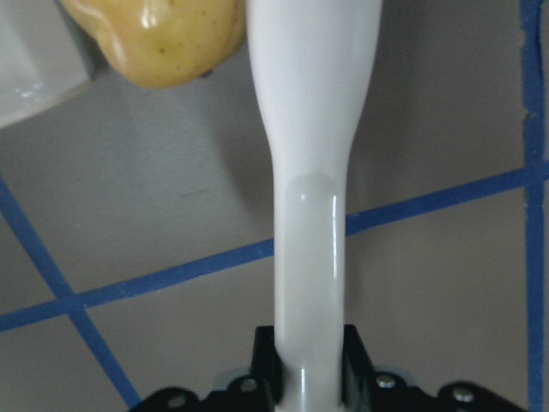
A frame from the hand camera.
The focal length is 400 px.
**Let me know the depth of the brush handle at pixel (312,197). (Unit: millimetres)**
125 mm.

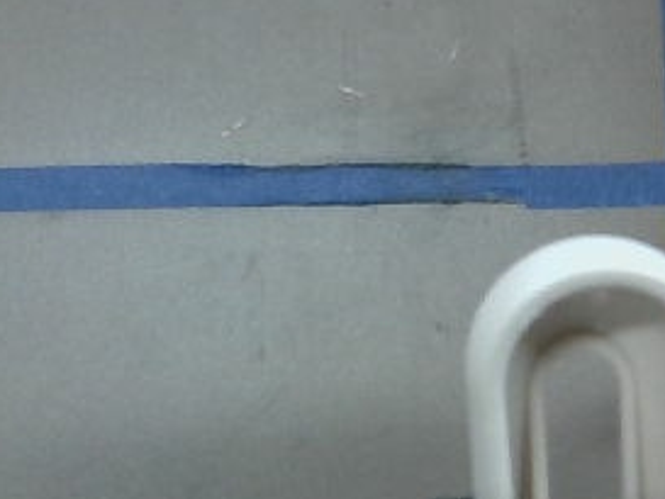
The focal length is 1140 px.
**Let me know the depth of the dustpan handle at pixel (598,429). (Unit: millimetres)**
241 mm.

